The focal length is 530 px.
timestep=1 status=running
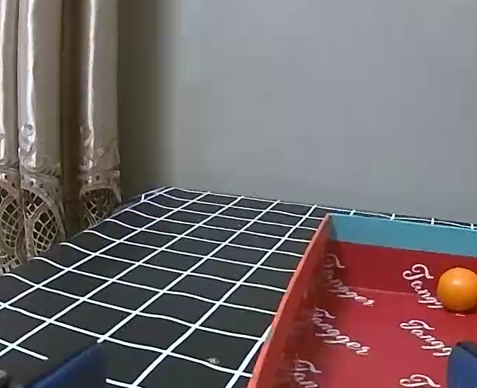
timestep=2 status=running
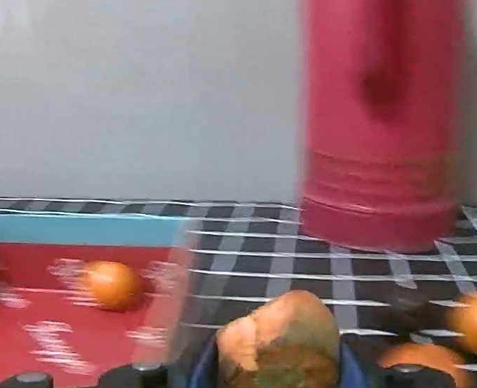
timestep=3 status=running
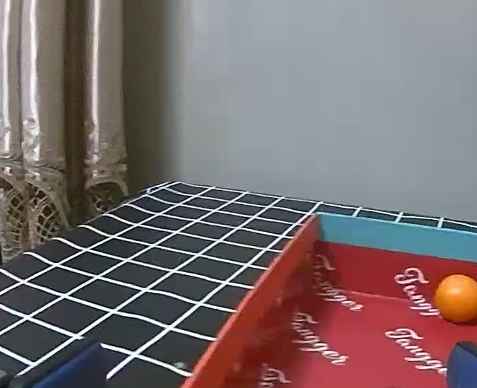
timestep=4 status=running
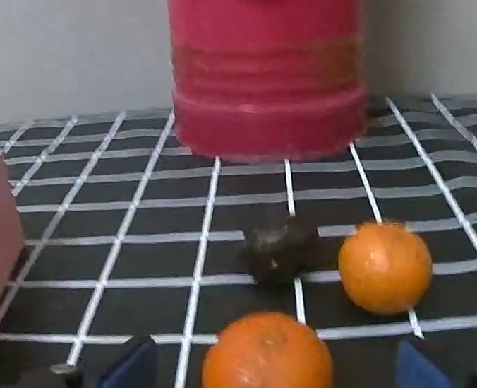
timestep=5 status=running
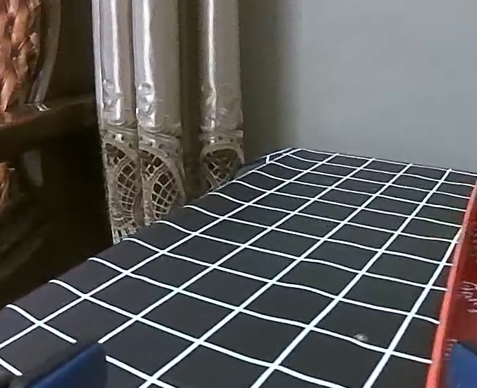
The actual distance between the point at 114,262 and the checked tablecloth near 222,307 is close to 10.5 centimeters.
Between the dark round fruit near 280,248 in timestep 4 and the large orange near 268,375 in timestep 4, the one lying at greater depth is the dark round fruit.
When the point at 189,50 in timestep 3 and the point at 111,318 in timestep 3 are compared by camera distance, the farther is the point at 189,50 in timestep 3.
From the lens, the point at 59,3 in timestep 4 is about 45.2 centimeters away.
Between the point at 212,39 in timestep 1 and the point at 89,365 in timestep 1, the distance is 60.1 centimeters.
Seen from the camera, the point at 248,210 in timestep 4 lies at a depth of 29.4 centimeters.
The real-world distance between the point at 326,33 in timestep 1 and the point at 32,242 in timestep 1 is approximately 44.6 centimeters.
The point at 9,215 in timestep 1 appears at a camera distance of 63.6 centimeters.
